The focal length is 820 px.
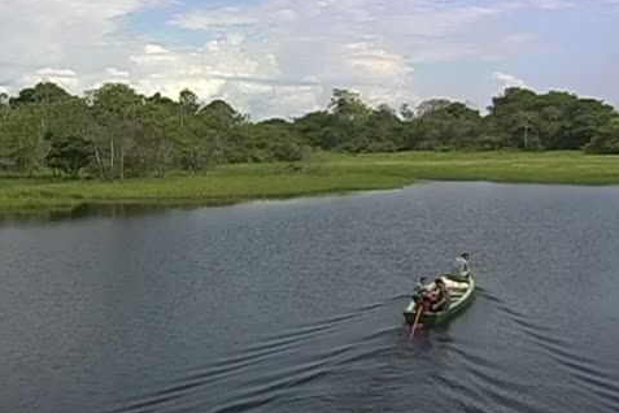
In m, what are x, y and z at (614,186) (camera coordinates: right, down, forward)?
(18.87, -1.25, 51.31)

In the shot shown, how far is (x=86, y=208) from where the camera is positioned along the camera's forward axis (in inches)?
1767

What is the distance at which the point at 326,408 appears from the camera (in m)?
13.0

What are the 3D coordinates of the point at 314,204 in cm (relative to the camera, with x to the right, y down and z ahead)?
(29, -11, 4659)

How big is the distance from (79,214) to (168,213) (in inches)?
177

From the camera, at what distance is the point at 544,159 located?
73032mm

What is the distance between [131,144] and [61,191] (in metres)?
9.79

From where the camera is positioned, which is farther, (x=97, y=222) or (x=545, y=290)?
(x=97, y=222)

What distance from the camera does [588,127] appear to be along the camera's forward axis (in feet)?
250

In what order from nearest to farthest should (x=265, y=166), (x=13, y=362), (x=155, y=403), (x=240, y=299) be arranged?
(x=155, y=403)
(x=13, y=362)
(x=240, y=299)
(x=265, y=166)

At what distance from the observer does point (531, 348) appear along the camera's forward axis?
16603 millimetres

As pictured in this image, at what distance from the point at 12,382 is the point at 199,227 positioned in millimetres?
21676

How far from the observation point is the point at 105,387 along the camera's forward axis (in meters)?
14.1

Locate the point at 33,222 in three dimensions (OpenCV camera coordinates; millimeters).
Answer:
(-13049, 768, 38492)

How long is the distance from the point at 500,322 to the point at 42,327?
1034cm

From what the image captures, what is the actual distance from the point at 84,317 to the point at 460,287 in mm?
9230

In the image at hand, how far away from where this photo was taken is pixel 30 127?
2213 inches

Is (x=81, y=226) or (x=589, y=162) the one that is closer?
(x=81, y=226)

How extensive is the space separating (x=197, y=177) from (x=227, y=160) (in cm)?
1720

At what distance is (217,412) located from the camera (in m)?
12.8

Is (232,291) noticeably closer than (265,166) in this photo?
Yes

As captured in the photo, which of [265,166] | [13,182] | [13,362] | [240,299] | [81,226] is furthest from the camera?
[265,166]

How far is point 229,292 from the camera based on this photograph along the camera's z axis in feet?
71.9
